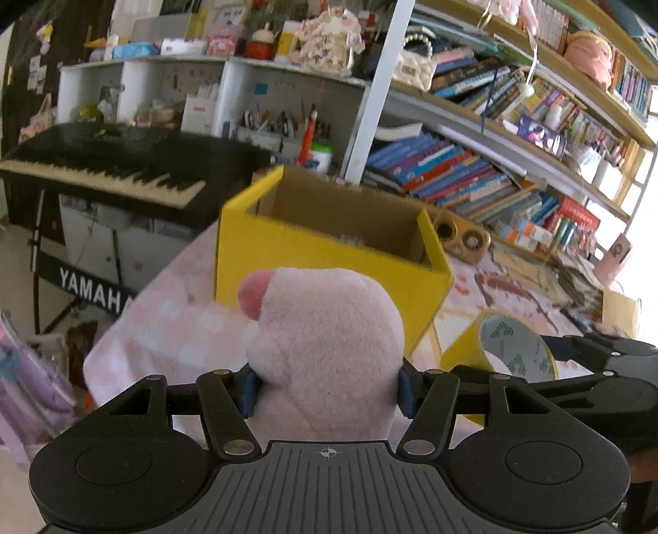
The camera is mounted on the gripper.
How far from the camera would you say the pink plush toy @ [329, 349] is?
10.8 cm
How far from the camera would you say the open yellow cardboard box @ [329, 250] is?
28.0 cm
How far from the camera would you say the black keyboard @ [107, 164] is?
55.0 cm
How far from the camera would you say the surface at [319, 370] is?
10.6 cm
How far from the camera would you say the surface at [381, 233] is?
48.2 cm
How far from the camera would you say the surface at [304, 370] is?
10.6 cm
